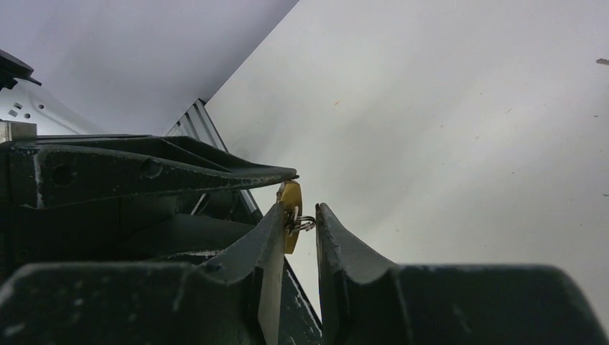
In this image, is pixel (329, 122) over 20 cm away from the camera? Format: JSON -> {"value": true}
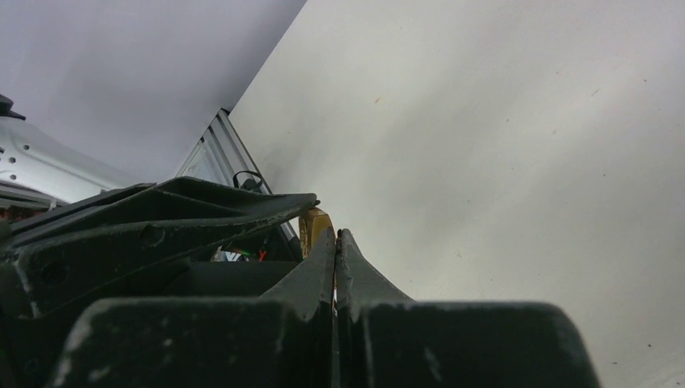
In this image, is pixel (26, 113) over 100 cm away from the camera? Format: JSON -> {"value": false}
